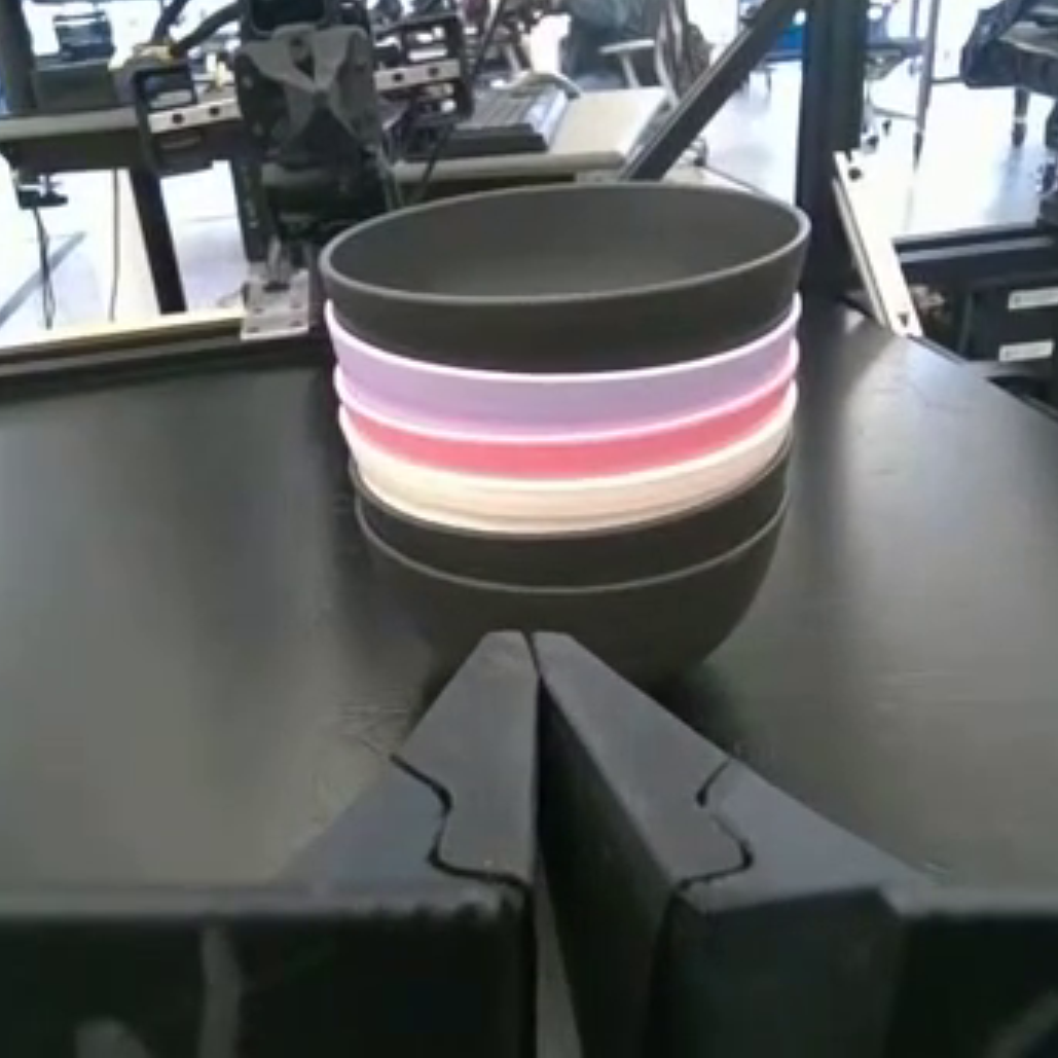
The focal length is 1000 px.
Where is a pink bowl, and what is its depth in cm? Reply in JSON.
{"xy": [627, 451], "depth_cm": 27.5}
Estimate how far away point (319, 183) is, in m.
0.69
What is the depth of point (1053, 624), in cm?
37.6
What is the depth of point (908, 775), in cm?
31.7
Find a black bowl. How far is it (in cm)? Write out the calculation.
Position in the image: (667, 303)
Edge pixels: (325, 277), (797, 277)
Span in pixels = 797 − 325 = 472 px
Physical span ≈ 13.3 cm
Distance from the camera = focal length × physical span / span in pixels = 1000 × 13.3 / 472 = 28.2 cm
